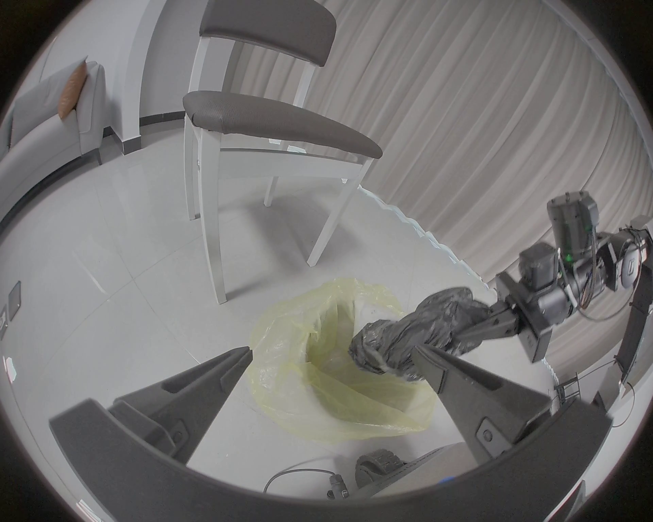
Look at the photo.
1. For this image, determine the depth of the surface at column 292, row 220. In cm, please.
77.1 cm
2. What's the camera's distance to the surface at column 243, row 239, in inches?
23.4 in
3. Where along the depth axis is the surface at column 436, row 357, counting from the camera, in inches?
2.8 in
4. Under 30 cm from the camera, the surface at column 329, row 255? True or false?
false
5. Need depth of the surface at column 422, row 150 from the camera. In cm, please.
102.8 cm
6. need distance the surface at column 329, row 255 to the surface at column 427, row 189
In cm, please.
100.6 cm
